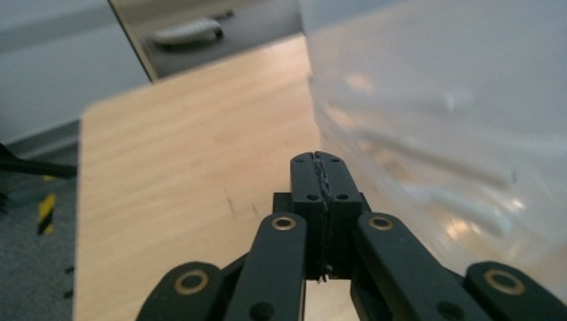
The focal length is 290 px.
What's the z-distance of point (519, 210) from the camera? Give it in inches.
10.3

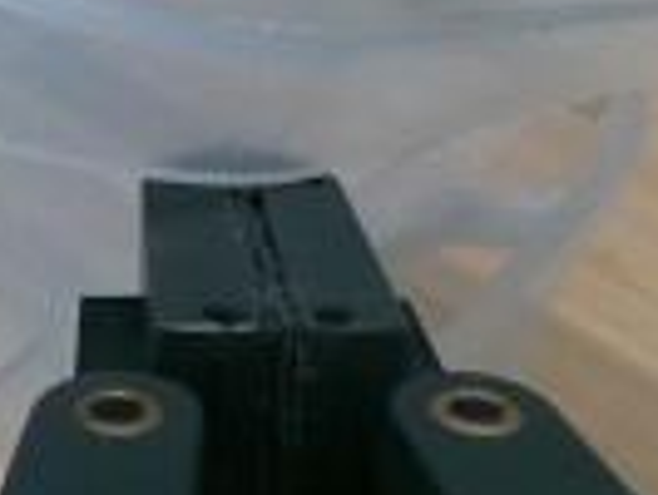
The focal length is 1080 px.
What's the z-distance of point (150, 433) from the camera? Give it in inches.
2.8

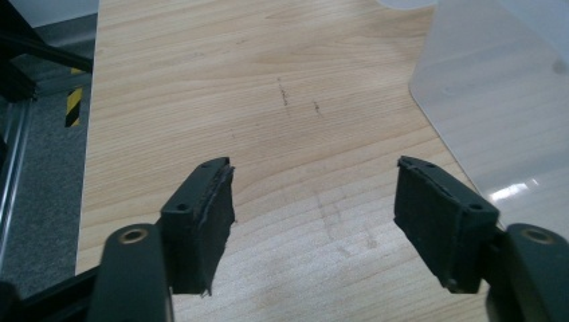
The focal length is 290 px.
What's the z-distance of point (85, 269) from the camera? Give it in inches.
6.7

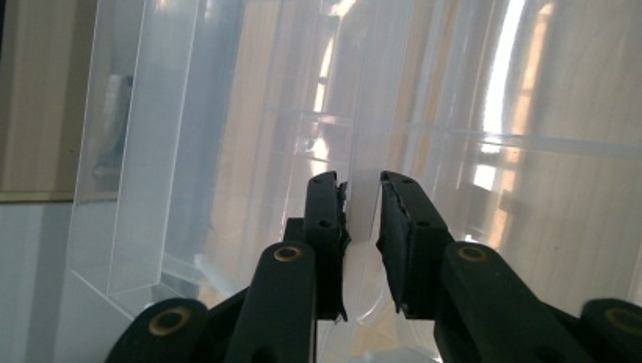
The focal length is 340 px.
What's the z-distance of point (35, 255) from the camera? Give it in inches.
41.7

